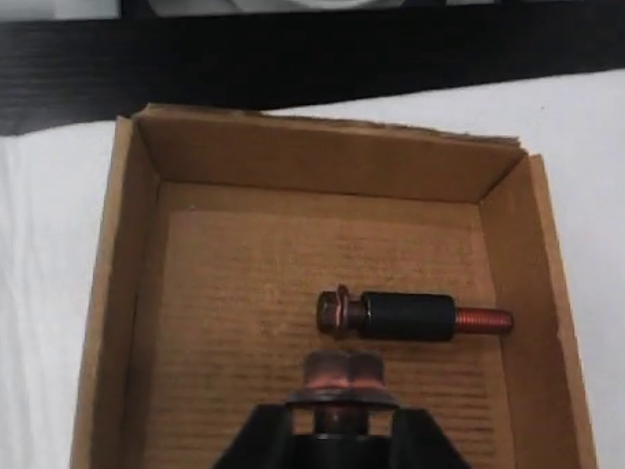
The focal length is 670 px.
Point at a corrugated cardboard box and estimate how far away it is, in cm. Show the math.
Position in the image: (122, 332)
Edge pixels: (83, 346), (575, 343)
Apparent span = √((575 − 83)² + (346 − 343)²) = 492 px
Real span ≈ 15.9 cm
Distance = focal length × real span ÷ apparent span = 670 × 15.9 ÷ 492 = 21.7 cm
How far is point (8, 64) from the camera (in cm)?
29.4
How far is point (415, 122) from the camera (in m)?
0.314
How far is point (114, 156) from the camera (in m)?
0.233
